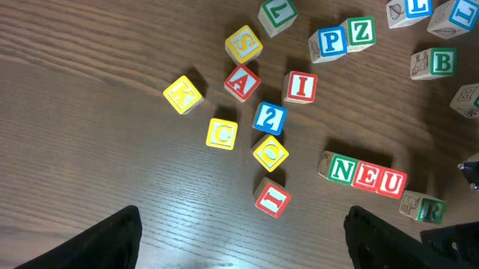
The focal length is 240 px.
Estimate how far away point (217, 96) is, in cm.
28.5
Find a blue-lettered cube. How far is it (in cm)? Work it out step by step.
Position in the image: (328, 41)
Endpoints: (309, 47), (346, 41)
Size in the image = √((346 − 309)² + (47 − 41)²) = 37 px
Actual size ≈ 3.9 cm
Distance = focal length × actual size / size in the image = 240 × 3.9 / 37 = 25.3 cm
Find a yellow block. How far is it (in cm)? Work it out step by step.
Position in the image: (183, 96)
Endpoints: (172, 83), (193, 108)
Size in the image = √((193 − 172)² + (108 − 83)²) = 33 px
Actual size ≈ 3.3 cm
Distance = focal length × actual size / size in the image = 240 × 3.3 / 33 = 24.0 cm
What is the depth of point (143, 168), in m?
0.286
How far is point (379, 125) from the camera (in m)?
0.299
